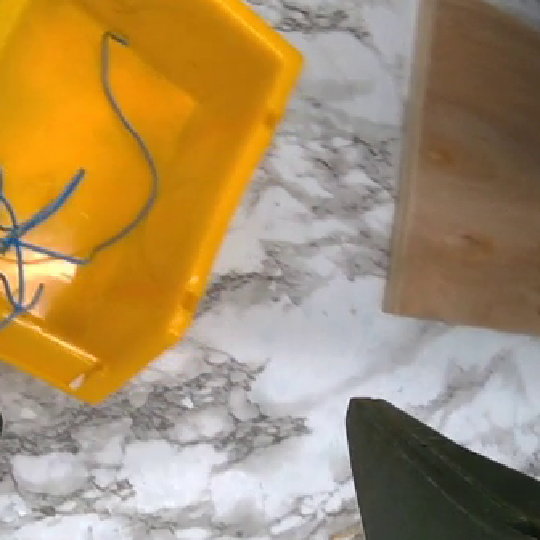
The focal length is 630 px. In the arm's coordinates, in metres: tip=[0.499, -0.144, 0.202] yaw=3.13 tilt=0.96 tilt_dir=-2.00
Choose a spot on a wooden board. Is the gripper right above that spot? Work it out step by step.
Wooden board: pixel (505, 98)
Where the gripper would land: (23, 371)
Offset right in the picture ≈ 0.342 m
Offset up in the picture ≈ 0.179 m
Picture right, in the arm's axes = (cos(yaw), sin(yaw)) = (cos(3.13), sin(3.13)) = (-1.000, 0.012)
Picture up, in the arm's axes = (-sin(yaw), cos(yaw)) = (-0.012, -1.000)
Move = offset right × picture right + offset up × picture up = 0.342 × (-1.000, 0.012) + 0.179 × (-0.012, -1.000) = (-0.344, -0.175) m
Target = tip + move = (0.499, -0.144) + (-0.344, -0.175) = (0.155, -0.319) m
Distance to move = √((-0.344)² + (-0.175)²) = 0.386 m
Lined up (within 0.02 m)? 0.386 ≥ 0.02, so no
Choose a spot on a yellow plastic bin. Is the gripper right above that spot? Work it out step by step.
Yellow plastic bin: pixel (204, 77)
Where the gripper would land: (23, 371)
Offset right in the picture ≈ 0.088 m
Offset up in the picture ≈ 0.141 m
Picture right, in the arm's axes = (cos(yaw), sin(yaw)) = (cos(3.13), sin(3.13)) = (-1.000, 0.012)
Picture up, in the arm's axes = (-sin(yaw), cos(yaw)) = (-0.012, -1.000)
Move = offset right × picture right + offset up × picture up = 0.088 × (-1.000, 0.012) + 0.141 × (-0.012, -1.000) = (-0.090, -0.140) m
Target = tip + move = (0.499, -0.144) + (-0.090, -0.140) = (0.409, -0.284) m
Distance to move = √((-0.090)² + (-0.140)²) = 0.166 m
Lined up (within 0.02 m)? 0.166 ≥ 0.02, so no
